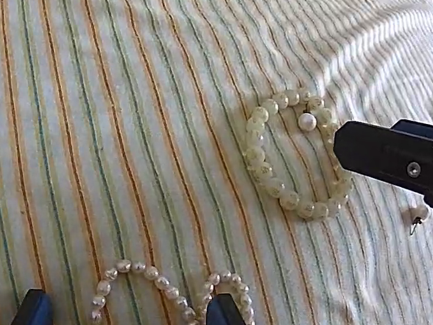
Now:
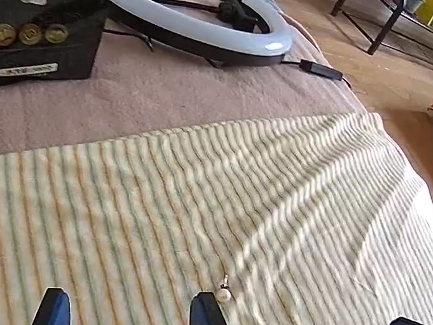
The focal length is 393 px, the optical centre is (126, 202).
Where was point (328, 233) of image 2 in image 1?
[408, 81]
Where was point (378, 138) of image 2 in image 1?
out of view
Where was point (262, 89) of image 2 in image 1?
out of view
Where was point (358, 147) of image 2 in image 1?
[424, 10]
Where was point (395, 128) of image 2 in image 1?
out of view
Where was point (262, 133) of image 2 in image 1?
out of view
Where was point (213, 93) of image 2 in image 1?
out of view
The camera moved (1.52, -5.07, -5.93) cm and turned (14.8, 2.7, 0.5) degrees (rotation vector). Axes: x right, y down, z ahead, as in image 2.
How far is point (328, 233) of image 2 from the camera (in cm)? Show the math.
In image 1: (408, 81)
Lens distortion: too large to triangulate
Depth by eye: about 28.4 cm
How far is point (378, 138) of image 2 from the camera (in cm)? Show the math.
In image 1: out of view, so can't triangulate
Depth by eye: about 38.7 cm
